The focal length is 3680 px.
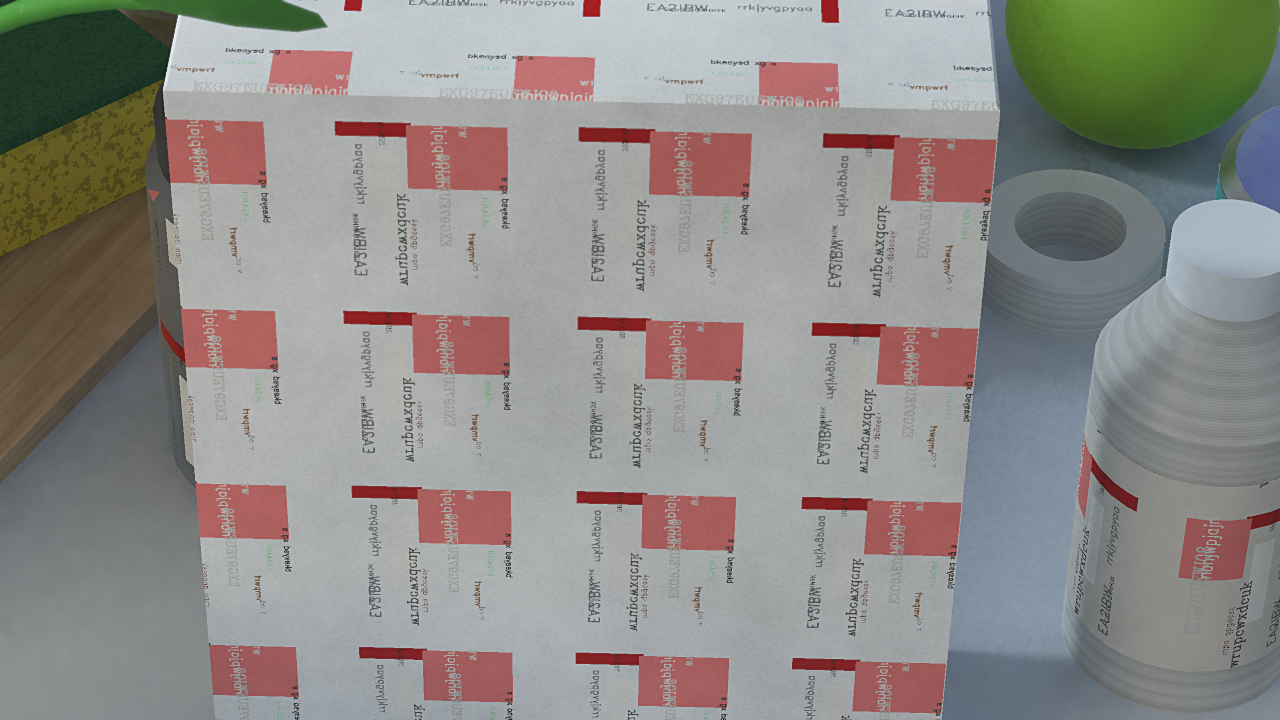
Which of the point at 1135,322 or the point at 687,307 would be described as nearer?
the point at 687,307

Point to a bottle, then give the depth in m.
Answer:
[1185,477], 0.873 m

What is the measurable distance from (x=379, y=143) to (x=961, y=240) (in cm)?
12.4

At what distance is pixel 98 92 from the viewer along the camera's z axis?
40.75 inches

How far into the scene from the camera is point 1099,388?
2.899ft

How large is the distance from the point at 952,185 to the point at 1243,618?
0.186m

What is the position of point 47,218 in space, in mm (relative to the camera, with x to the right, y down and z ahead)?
(-168, -40, 1045)

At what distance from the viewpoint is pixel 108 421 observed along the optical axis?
1001mm

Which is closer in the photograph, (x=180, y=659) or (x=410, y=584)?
(x=410, y=584)

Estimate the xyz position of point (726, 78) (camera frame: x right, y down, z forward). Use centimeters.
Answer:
(1.8, -5.8, 76.3)

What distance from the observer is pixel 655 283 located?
78.8 cm

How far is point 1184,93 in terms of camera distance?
1063 mm

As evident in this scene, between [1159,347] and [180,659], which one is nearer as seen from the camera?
[1159,347]

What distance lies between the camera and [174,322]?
94.0 cm

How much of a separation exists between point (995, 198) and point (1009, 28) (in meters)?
0.063

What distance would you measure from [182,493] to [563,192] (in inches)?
9.55

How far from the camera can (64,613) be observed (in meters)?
0.944

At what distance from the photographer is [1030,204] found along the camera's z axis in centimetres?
105.4
